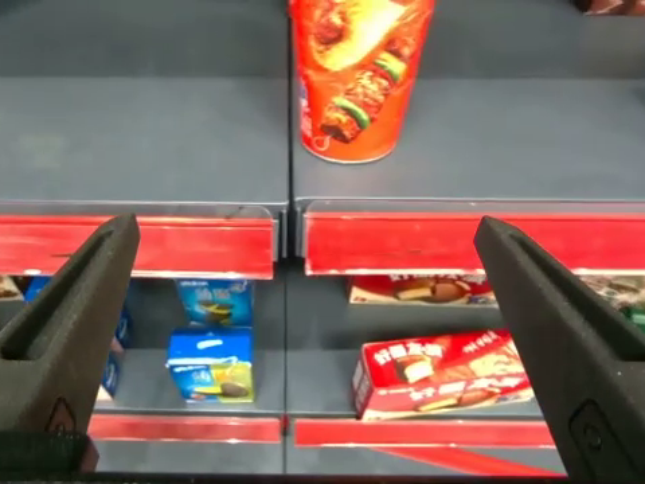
Comparing the surface at (387, 162) and the surface at (187, 382), the smaller distance from the camera belongs to the surface at (387, 162).
Measured from the camera, the closer of the surface at (269, 162) and the surface at (590, 38) is the surface at (269, 162).
Measured point to point, the surface at (269, 162) and the surface at (38, 120) are 0.182m apart.
From the lens, the surface at (38, 120) is about 0.312m away.
From the viewpoint of this photo, the surface at (368, 223) is 0.272m away.
In camera coordinates, the surface at (339, 210) has a depth of 0.278m.
